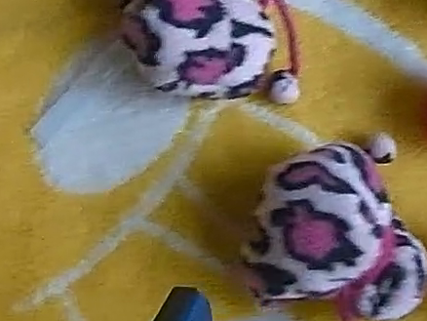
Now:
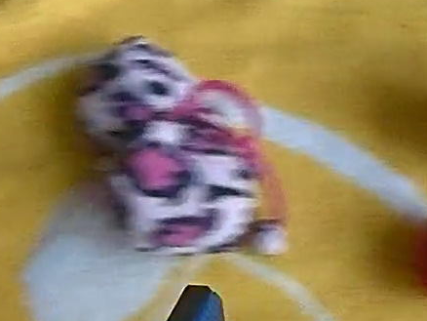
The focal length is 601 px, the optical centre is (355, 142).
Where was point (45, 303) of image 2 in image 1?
[56, 157]
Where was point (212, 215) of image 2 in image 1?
[237, 50]
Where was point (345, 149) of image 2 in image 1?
[352, 13]
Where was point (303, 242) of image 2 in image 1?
[317, 95]
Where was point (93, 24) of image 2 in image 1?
out of view
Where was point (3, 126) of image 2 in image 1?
out of view
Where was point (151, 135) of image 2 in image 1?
out of view
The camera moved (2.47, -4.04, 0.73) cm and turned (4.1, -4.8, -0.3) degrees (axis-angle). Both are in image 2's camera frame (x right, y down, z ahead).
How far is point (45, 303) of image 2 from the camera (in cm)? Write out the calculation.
Same point in image 1: (56, 157)
Lens distortion: too large to triangulate
Depth ≈ 19.6 cm
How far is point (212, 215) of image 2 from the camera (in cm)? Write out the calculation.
Same point in image 1: (237, 50)
Lens distortion: small
Without the rotation = (237, 50) rotated by (-4.1, 4.8, 0.3) degrees = (290, 94)
Parallax in y = 94 - 215 = -121 px
Pixels from centre = 94 - 142 = -48 px
Depth = (focal length · move down - pixels from centre · move ahead) / parallax = (601 · (-4.04) - (-48) · 0.73) / (-121) = (-2428.04 - (-35.04)) / (-121) = -2393 / (-121) = 19.8 cm
